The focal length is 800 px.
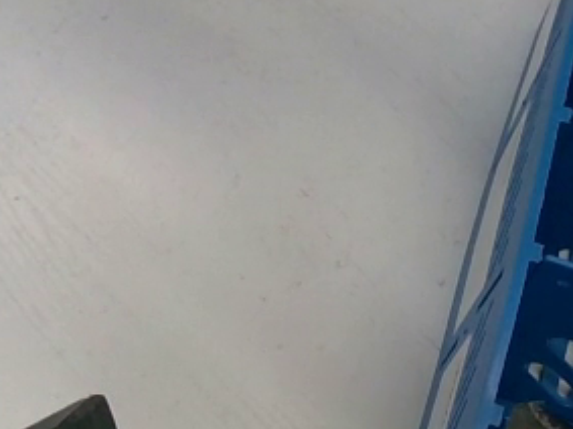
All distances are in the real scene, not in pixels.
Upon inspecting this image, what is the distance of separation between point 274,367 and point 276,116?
0.13 metres

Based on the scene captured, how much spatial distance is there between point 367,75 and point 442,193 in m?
0.08

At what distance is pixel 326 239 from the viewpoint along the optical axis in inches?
14.64

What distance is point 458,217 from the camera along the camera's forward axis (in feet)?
1.24

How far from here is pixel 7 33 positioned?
1.388ft

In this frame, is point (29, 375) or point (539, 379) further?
point (29, 375)

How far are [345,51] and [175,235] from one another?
13.6 cm

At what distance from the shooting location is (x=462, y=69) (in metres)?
0.42

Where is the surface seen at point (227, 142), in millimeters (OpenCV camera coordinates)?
(-27, -33, 396)

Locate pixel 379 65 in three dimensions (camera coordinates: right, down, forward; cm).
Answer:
(4.9, -7.5, 42.2)

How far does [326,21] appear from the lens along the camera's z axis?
0.43m

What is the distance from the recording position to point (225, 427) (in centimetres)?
32.7

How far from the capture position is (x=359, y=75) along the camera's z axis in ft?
1.37

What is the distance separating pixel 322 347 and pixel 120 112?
6.08 inches

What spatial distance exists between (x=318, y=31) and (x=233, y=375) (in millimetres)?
192

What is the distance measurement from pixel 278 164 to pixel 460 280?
0.10m

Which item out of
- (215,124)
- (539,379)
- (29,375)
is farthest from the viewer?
(215,124)

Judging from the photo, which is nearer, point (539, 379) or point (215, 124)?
point (539, 379)

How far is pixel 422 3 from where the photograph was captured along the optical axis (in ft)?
1.45

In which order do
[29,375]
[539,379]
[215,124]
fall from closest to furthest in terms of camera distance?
[539,379] → [29,375] → [215,124]

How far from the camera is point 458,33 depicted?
1.424ft

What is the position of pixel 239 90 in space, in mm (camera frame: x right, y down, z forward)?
(-22, -61, 412)
